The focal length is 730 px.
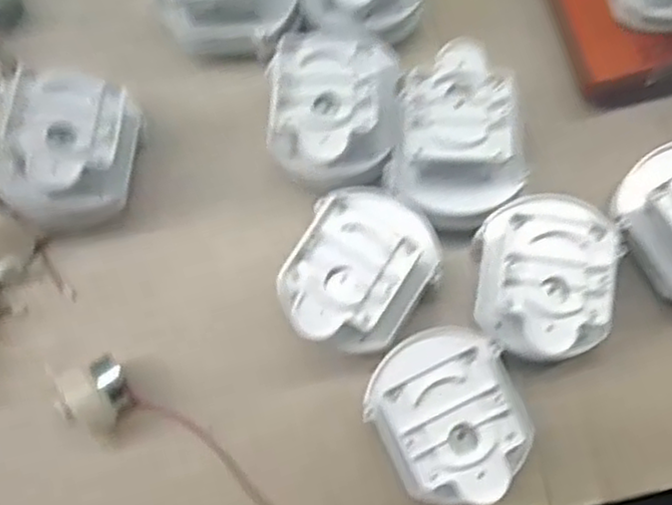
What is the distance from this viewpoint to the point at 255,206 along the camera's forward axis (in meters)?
0.371

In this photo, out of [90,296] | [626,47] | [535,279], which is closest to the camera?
[535,279]

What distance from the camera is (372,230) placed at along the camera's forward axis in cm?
30.1

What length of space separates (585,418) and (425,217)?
4.56 inches

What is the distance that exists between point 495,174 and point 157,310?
0.579 ft

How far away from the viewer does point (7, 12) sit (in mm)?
387

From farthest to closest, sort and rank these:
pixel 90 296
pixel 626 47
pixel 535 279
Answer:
1. pixel 90 296
2. pixel 626 47
3. pixel 535 279

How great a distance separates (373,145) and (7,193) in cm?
16.4

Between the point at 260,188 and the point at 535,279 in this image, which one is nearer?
the point at 535,279

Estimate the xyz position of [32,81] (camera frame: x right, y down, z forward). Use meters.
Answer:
(-0.129, -0.073, 0.327)

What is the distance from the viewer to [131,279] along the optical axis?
0.365m

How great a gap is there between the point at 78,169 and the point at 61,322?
0.082 m

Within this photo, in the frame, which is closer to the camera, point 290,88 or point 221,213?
point 290,88

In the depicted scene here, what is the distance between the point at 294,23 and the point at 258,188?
82 millimetres

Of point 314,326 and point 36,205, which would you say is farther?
point 36,205

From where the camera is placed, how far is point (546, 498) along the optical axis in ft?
1.040

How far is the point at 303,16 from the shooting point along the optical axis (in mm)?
354

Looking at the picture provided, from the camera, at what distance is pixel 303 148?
317mm

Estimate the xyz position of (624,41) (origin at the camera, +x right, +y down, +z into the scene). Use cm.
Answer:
(13.3, -9.7, 32.6)

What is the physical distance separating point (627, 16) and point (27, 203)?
0.284 meters

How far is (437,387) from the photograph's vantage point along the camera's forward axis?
284 mm

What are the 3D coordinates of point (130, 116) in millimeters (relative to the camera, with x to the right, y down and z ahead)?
(-96, -64, 355)

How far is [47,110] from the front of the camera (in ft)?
1.055
